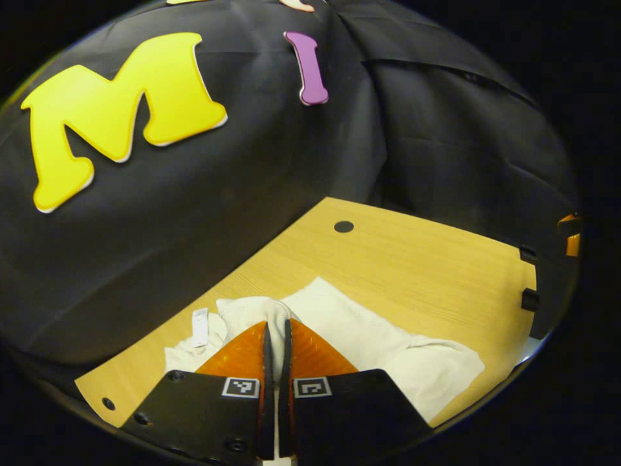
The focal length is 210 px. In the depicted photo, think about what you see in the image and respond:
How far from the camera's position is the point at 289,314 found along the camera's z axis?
0.472 feet

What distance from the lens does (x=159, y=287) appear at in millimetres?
296

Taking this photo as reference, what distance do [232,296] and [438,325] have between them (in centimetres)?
40.7

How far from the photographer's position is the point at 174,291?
32.7 cm

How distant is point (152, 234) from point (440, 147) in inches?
37.30

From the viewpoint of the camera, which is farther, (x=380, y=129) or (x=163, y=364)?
(x=380, y=129)

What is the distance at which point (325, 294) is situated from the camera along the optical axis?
0.37 meters

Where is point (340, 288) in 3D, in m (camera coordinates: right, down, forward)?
(0.060, 0.120, 0.384)

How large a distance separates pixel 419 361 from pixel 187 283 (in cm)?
44.0

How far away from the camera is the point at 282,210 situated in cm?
49.4

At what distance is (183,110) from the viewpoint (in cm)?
22.1

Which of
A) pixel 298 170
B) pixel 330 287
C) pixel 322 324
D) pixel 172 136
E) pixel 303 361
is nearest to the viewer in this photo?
pixel 303 361

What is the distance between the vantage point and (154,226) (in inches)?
10.32

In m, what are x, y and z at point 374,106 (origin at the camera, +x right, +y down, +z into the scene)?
(0.273, -0.562, 0.648)

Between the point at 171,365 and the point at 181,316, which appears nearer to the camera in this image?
the point at 171,365

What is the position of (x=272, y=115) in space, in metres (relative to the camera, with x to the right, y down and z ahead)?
(-0.069, -0.277, 0.360)

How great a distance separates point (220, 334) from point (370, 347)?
10.03 inches

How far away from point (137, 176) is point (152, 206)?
0.204ft

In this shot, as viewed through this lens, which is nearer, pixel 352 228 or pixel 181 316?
pixel 181 316

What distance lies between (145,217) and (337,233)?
1.474 ft

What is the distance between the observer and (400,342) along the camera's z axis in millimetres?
250

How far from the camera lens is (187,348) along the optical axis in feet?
0.90

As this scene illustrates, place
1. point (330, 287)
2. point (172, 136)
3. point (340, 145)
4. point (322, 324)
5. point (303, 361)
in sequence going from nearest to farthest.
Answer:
1. point (303, 361)
2. point (172, 136)
3. point (322, 324)
4. point (330, 287)
5. point (340, 145)
